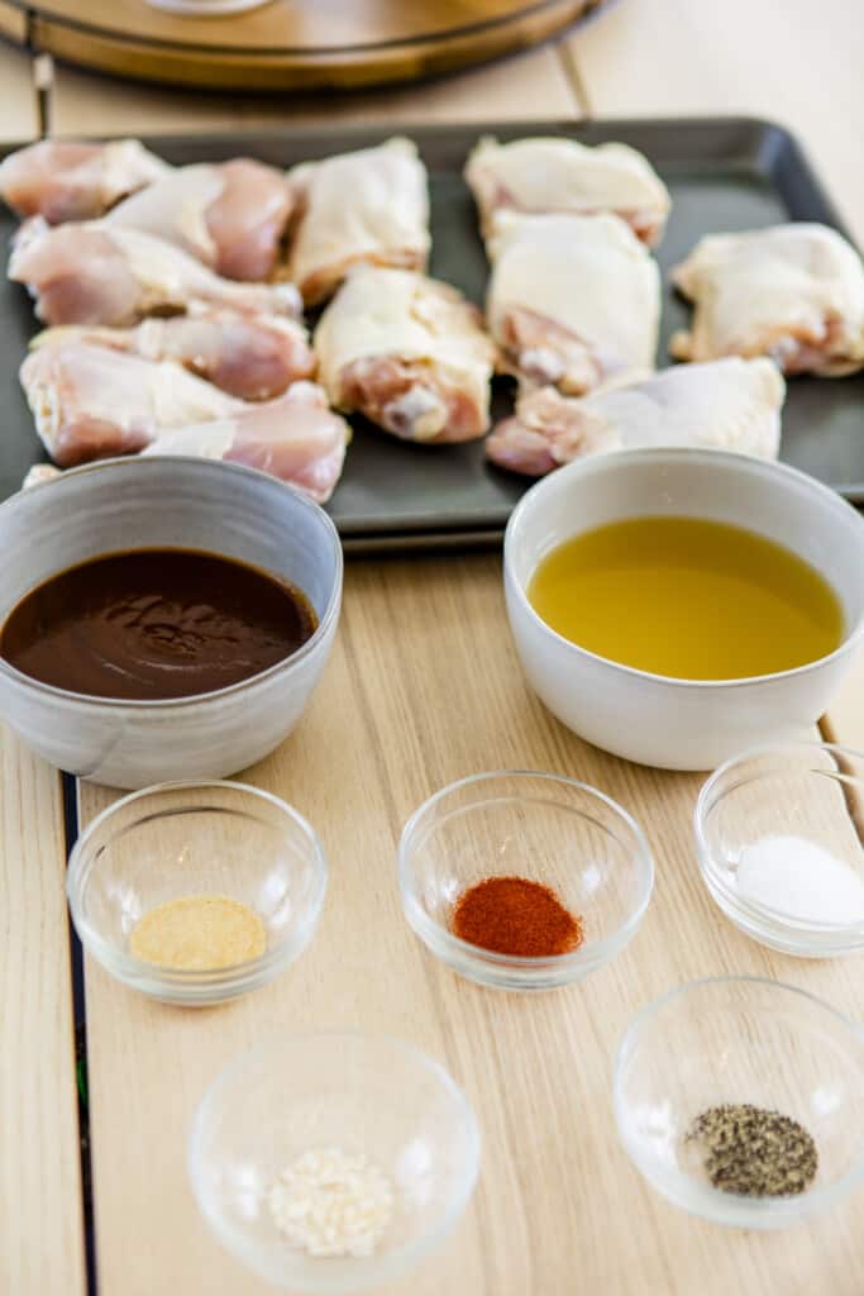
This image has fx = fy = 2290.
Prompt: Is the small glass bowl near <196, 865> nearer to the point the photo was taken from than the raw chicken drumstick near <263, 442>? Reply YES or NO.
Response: YES.

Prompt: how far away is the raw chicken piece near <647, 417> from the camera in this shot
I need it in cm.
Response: That's 85.2 cm.

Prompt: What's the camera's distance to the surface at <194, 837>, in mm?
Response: It's roughly 711 mm from the lens.

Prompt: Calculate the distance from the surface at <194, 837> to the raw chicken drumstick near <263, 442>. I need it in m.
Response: Around 0.175 m.

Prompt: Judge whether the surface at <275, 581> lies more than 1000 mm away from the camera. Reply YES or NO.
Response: NO.

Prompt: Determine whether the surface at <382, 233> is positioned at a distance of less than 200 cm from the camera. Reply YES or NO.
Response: YES.

